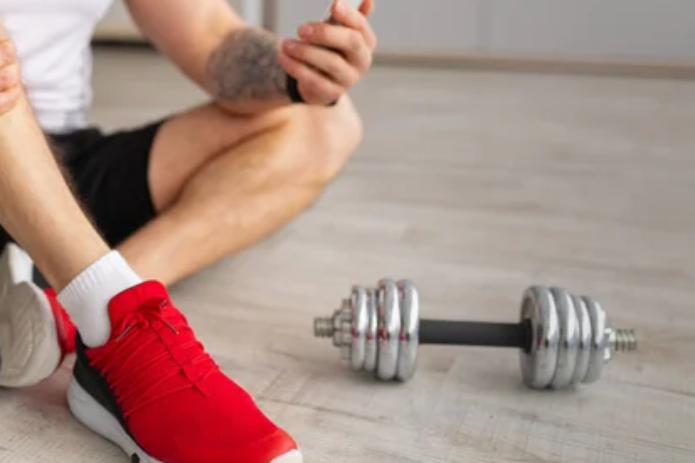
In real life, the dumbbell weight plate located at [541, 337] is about 0.12m long.
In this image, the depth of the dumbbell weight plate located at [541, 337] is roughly 1.77m.
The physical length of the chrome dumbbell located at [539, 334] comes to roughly 0.38m.
